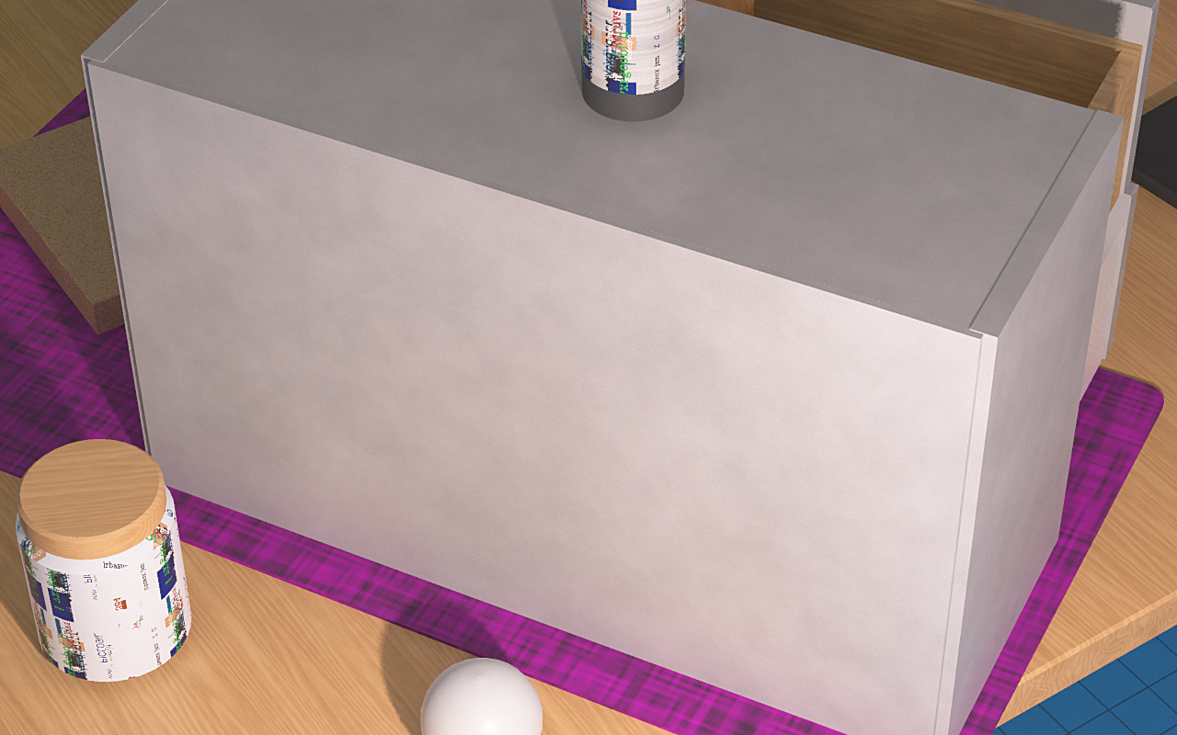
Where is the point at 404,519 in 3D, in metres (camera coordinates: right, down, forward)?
(-0.091, 0.075, 1.348)

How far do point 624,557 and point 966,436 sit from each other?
21.4 cm

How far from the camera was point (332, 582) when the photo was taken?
4.496ft

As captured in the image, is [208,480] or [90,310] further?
[90,310]

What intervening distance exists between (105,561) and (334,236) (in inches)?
7.36

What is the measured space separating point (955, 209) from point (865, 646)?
0.216 m

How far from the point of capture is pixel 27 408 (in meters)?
1.465

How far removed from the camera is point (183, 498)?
4.642ft

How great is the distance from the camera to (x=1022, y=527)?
128.5 centimetres

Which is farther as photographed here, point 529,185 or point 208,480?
point 208,480

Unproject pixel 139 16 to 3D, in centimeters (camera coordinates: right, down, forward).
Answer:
(-20.8, -16.3, 126.8)

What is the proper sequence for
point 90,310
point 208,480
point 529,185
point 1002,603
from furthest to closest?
point 90,310
point 208,480
point 1002,603
point 529,185

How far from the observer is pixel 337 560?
4.532ft

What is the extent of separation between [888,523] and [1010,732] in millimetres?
966

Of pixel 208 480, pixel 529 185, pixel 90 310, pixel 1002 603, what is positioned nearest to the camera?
pixel 529 185

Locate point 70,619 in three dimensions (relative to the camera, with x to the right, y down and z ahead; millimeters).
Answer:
(-244, 119, 1292)

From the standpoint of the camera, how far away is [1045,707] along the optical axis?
213.2 cm

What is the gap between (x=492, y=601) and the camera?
1357 millimetres

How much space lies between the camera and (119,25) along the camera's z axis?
1.263 meters

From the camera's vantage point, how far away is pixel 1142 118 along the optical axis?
163.1 cm

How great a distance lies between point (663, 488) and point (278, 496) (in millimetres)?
236

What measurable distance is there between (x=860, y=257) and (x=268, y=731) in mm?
381

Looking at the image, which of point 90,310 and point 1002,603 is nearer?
point 1002,603
